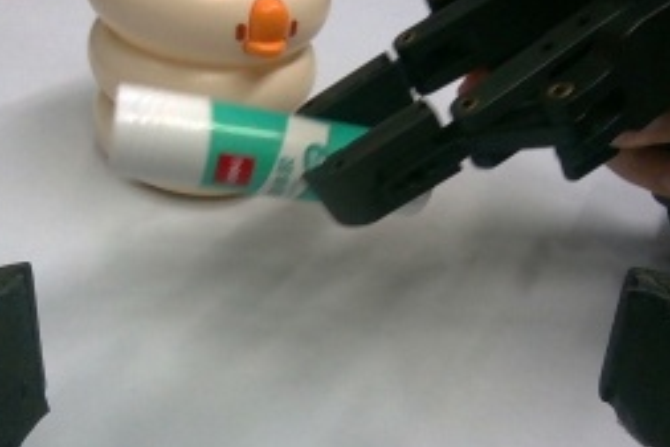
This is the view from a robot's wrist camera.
Do you know how wide the glue stick @ (194,141) is (centimetres)? Digits only.
=> 2.4
real length of the glue stick @ (194,141) (centimetres)? Digits only.
=> 5.8
How far does the glue stick @ (194,141) lie from the point of view of this shot (centimetres)? Digits only.
=> 15.4
